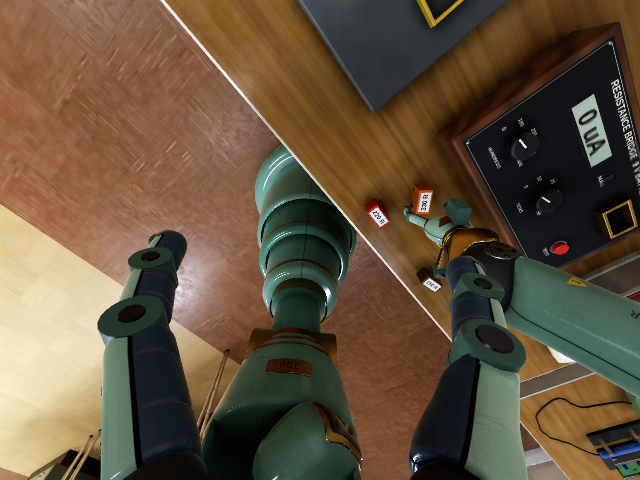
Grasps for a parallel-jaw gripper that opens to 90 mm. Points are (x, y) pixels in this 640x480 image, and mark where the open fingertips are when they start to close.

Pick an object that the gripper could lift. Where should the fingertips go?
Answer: [[504, 165], [530, 123]]

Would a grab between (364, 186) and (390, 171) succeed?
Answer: No

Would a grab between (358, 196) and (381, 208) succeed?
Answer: No

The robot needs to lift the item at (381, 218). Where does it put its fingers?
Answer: [[365, 218], [387, 202]]

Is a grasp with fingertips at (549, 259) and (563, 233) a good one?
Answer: Yes

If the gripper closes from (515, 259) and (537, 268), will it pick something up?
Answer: No

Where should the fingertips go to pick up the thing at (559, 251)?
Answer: [[546, 256], [570, 236]]

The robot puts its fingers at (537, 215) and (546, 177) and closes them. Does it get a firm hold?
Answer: Yes

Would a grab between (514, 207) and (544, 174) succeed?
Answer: No

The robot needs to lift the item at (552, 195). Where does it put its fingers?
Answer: [[525, 213], [556, 180]]

